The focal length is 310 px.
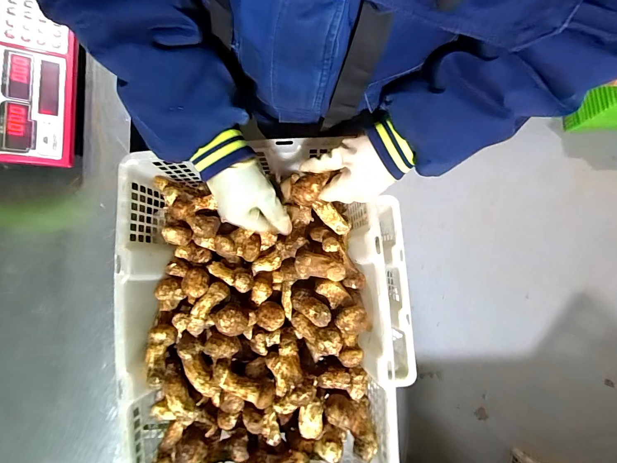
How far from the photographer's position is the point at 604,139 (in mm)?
1231

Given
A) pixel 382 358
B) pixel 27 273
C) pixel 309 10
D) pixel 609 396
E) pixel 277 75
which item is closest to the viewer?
pixel 309 10

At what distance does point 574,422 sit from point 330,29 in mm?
1539

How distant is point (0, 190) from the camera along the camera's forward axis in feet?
1.538

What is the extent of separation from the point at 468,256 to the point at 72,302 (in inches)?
48.97

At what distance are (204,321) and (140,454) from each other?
7.21 inches

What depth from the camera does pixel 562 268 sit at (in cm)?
123.9

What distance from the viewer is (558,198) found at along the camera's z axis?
1.283 meters

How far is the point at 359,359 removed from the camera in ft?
1.494

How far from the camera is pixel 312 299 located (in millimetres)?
453

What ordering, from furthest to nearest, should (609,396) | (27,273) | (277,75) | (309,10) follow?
(609,396), (27,273), (277,75), (309,10)

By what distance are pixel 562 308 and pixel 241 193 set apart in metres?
1.409

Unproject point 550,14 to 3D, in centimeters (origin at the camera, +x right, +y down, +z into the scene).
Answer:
(12.1, -10.9, 15.5)

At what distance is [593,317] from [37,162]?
66.82 inches

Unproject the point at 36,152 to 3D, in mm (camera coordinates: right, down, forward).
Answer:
(-379, -110, 432)

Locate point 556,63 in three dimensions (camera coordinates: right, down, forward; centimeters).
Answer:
(20.6, -14.0, 25.8)

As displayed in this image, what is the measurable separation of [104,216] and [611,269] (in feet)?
5.599

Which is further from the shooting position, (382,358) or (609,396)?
(609,396)

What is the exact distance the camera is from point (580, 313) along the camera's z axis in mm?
1194

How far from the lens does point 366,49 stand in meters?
0.285

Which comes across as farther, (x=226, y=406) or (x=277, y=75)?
(x=226, y=406)

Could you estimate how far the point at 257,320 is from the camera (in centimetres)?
47.0

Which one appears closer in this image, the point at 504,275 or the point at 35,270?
the point at 35,270
